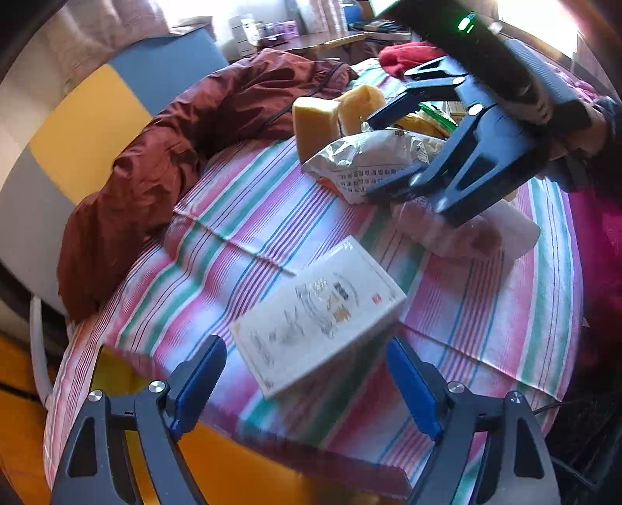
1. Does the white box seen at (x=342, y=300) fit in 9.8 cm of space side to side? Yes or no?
Yes.
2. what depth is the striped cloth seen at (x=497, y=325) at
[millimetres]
143 mm.
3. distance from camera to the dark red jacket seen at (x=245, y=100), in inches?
11.4 in.
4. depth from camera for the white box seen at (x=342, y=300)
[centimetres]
12.9 cm.
